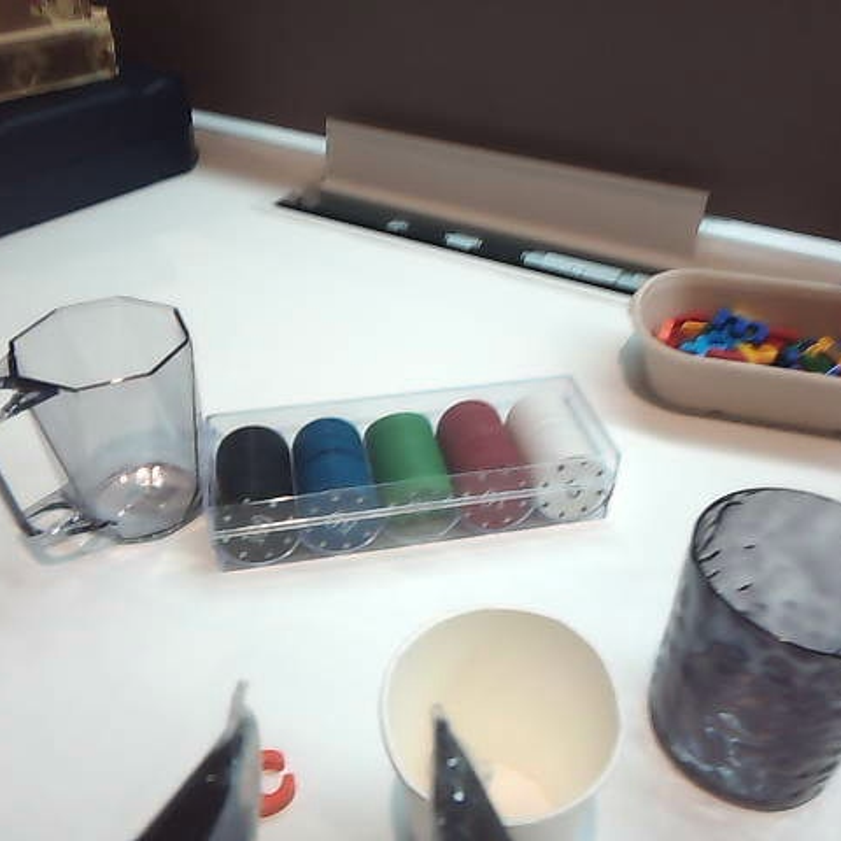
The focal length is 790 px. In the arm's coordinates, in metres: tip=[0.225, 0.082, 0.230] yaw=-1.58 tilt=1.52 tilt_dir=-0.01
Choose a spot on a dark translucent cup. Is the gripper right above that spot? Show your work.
Dark translucent cup: pixel (803, 605)
Where the gripper would land: below the picture
Error right in the picture ≈ 0.166 m
Error up in the picture ≈ 0.168 m
Picture right, in the arm's axes = (cos(yaw), sin(yaw)) = (cos(-1.58), sin(-1.58)) = (-0.009, -1.000)
Picture up, in the arm's axes = (-sin(yaw), cos(yaw)) = (1.000, -0.009)
Move = error right × picture right + error up × picture up = 0.166 × (-0.009, -1.000) + 0.168 × (1.000, -0.009) = (0.167, -0.168) m
Target = tip + move = (0.225, 0.082) + (0.167, -0.168) = (0.392, -0.086) m
Distance to move = √(0.167² + (-0.168)²) = 0.237 m
Lined up (within 0.02 m)? 0.237 ≥ 0.02, so no
